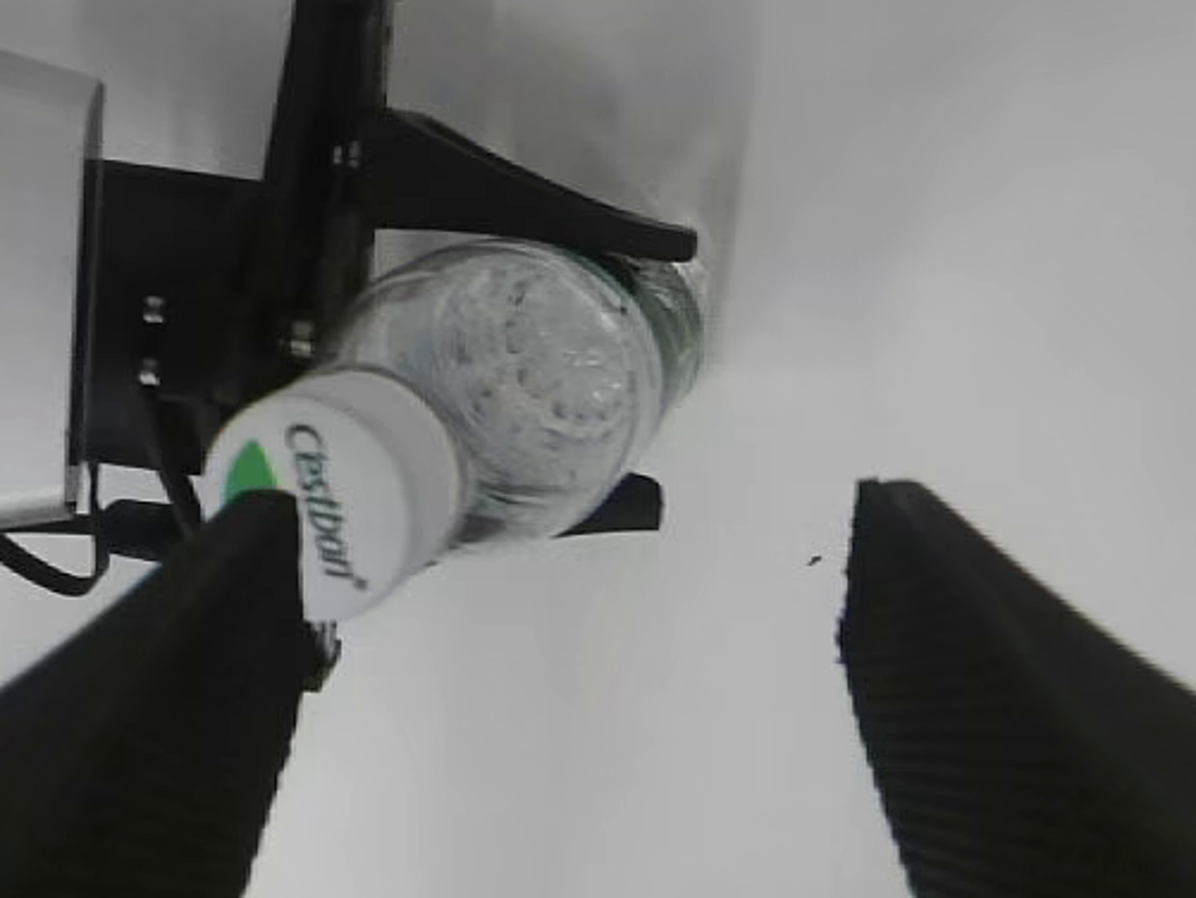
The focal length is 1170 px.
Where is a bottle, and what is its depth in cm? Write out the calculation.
Pixel: (500, 376)
Edges: (361, 296), (578, 521)
Size in pixels = √((578 − 361)² + (521 − 296)²) = 313 px
Real size ≈ 5.9 cm
Depth = focal length × real size / size in pixels = 1170 × 5.9 / 313 = 22.1 cm
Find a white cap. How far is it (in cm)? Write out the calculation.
Pixel: (347, 440)
Edges: (260, 400), (424, 567)
Size in pixels = √((424 − 260)² + (567 − 400)²) = 234 px
Real size ≈ 3.2 cm
Depth = focal length × real size / size in pixels = 1170 × 3.2 / 234 = 16.0 cm
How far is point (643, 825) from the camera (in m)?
0.349
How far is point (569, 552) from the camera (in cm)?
33.7
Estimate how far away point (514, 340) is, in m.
0.219
